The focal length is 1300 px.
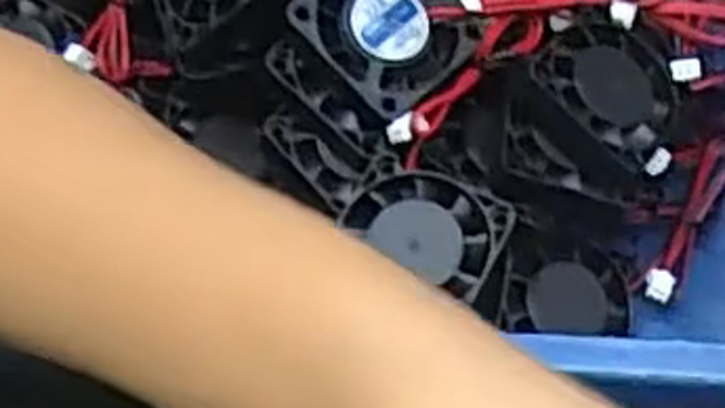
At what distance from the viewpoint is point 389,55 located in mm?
337

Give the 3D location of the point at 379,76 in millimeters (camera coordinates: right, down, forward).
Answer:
(4, -32, 332)

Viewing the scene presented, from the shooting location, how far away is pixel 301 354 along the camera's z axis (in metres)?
0.240

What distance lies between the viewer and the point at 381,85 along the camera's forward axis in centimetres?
33.2

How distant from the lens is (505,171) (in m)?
0.333

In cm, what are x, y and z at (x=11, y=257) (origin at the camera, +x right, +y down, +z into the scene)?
(-7.6, 1.2, 29.8)

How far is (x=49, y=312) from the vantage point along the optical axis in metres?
0.300

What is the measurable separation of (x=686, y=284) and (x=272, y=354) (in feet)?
0.516

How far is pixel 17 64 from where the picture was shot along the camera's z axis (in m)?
0.329

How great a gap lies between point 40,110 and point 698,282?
0.183 m

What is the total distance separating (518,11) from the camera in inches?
14.08

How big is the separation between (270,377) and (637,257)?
15.1cm

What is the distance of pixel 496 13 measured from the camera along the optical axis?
35.5 centimetres

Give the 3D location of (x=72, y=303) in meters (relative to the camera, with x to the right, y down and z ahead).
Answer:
(-0.062, 0.021, 0.291)

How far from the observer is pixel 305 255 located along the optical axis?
9.90 inches
